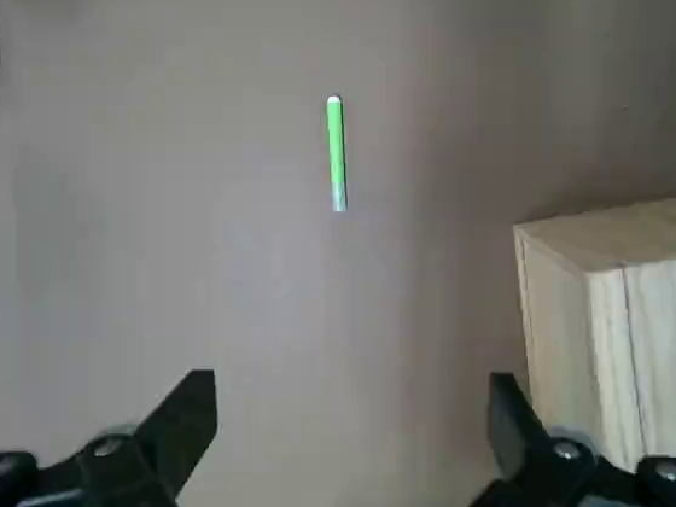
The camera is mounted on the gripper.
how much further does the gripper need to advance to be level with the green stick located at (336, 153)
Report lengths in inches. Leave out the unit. 16.3
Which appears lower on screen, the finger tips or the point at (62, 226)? the finger tips
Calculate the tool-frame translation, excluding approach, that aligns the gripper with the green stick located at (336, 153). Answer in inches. left by 2.0 / up by 3.4
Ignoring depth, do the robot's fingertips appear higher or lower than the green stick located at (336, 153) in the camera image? lower
